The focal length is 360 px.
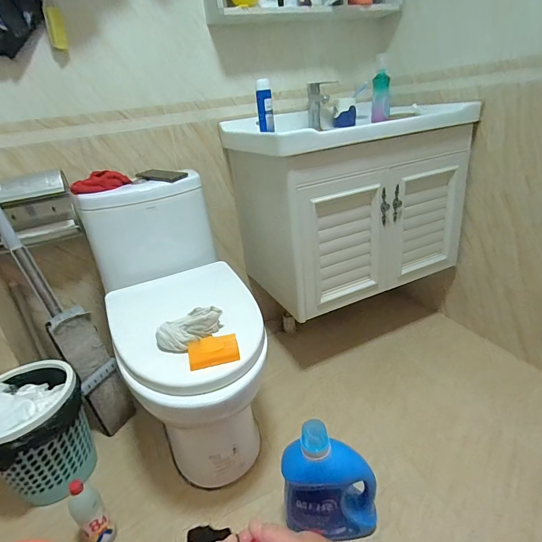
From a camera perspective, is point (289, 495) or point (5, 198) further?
point (5, 198)

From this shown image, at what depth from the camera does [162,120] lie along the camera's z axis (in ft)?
3.678

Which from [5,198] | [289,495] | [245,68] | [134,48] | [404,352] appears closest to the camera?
[289,495]

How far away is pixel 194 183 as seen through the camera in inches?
40.68

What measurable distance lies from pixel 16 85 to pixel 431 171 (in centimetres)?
115.3

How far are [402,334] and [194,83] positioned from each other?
3.741 feet

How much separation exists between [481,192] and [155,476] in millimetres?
1255

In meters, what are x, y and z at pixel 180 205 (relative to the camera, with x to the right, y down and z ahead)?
(-0.259, -0.189, 1.020)

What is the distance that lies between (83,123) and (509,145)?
121.9 cm

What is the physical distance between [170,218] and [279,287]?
1.282 feet

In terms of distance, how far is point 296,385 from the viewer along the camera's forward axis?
1.148 meters

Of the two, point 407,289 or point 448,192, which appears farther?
point 407,289

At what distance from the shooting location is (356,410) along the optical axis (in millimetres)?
1056

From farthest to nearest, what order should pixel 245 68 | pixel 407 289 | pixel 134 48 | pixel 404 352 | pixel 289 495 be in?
pixel 407 289 → pixel 404 352 → pixel 245 68 → pixel 134 48 → pixel 289 495

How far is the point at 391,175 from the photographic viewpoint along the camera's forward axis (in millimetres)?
1002

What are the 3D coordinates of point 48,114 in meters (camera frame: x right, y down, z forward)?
(-0.614, -0.431, 0.981)

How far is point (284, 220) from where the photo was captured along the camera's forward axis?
96.0 cm

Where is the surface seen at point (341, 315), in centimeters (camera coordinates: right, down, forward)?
(29.2, 18.4, 147.3)

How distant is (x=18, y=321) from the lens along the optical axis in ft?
3.491

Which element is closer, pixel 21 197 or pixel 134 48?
pixel 21 197

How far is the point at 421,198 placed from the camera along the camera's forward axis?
107.1cm

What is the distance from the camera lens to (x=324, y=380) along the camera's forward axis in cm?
115.5

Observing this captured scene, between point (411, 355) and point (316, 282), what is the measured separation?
49.8 cm
